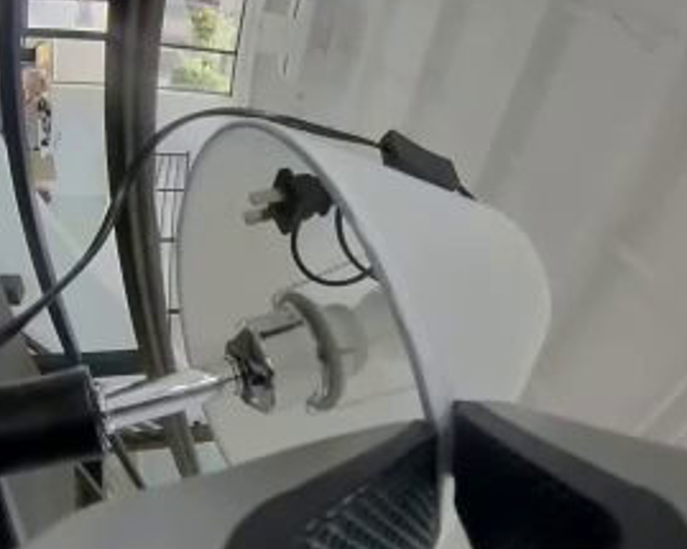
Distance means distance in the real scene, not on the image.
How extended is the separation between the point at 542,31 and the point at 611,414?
9.946 feet

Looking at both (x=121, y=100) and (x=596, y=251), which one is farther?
(x=596, y=251)

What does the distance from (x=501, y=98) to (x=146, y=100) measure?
3.165 m

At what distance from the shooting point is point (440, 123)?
3691mm

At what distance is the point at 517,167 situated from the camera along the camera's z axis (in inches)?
115.69

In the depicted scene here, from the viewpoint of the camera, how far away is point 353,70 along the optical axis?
14.983ft

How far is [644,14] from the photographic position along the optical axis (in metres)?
1.646

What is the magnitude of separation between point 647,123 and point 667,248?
823mm

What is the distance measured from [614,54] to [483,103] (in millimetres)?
1316

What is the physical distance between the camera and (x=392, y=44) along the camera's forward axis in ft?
12.851

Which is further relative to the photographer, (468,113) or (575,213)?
(468,113)

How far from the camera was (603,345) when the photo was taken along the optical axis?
234.2cm

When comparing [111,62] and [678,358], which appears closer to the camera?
[111,62]

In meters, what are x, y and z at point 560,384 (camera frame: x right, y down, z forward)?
(1.694, 0.931, 2.746)

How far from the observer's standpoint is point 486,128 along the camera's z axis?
3164 millimetres

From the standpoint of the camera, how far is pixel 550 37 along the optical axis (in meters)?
2.368

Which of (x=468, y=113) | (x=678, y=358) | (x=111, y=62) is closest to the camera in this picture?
(x=111, y=62)

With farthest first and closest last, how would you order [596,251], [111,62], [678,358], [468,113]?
[468,113] > [596,251] > [678,358] > [111,62]

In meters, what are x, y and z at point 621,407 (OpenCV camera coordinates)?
(1.887, 1.000, 2.218)

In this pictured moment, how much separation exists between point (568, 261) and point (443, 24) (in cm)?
266.8

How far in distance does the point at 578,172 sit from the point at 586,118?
404 mm

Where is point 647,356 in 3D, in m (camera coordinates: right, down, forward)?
(1.934, 0.598, 2.022)

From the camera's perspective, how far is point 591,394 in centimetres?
247.2
